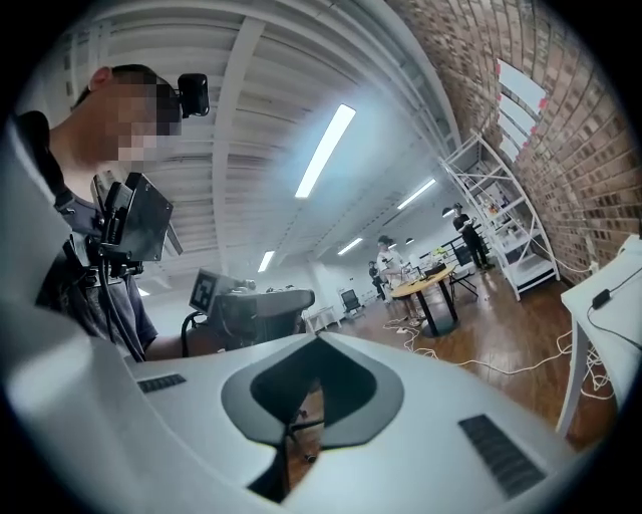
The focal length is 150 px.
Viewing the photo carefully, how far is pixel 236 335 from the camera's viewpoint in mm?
175

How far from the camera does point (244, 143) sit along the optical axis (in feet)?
4.602

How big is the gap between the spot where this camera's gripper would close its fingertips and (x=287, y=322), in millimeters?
113

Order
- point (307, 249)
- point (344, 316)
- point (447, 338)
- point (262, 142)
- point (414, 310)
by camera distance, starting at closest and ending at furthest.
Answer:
point (447, 338), point (262, 142), point (414, 310), point (344, 316), point (307, 249)

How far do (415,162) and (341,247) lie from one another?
135.09 inches

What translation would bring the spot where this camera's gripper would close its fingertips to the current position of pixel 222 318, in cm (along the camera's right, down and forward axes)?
(-12.3, 3.1, 6.6)

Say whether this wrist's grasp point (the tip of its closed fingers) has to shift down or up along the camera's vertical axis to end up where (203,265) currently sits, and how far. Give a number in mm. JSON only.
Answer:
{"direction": "down", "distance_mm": 201}

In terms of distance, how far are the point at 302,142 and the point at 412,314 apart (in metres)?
3.207

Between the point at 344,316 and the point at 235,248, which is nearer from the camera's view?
the point at 235,248

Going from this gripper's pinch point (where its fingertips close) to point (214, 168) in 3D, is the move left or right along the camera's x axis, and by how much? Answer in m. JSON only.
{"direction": "left", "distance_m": 1.160}

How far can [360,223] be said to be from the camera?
4736mm

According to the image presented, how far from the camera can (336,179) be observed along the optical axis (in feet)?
8.578

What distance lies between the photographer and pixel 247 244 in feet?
11.265

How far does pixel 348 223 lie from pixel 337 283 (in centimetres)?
201.3

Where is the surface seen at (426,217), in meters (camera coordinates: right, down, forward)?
(3.558, -1.279, 4.307)

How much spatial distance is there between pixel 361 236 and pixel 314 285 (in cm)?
232.5

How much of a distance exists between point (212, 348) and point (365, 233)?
17.181 feet

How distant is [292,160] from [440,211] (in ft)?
16.035

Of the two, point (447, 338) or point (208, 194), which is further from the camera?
point (208, 194)

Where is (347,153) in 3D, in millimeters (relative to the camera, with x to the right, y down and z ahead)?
(452, -1655, 2132)

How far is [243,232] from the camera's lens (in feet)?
9.700

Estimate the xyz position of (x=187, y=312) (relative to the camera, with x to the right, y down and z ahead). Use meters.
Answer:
(-3.335, 1.433, 2.941)

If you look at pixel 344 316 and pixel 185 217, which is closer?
pixel 185 217

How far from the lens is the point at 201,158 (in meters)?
1.354

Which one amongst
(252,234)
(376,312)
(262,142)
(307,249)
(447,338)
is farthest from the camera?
(307,249)

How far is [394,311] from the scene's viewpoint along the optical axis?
3.223 metres

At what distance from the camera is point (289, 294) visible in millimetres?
184
